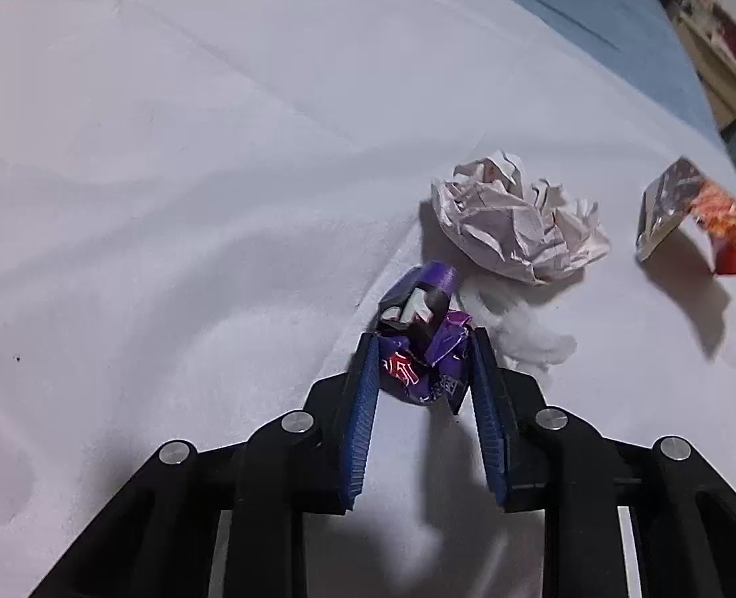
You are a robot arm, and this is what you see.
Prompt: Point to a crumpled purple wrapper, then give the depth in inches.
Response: (421, 353), 5 inches

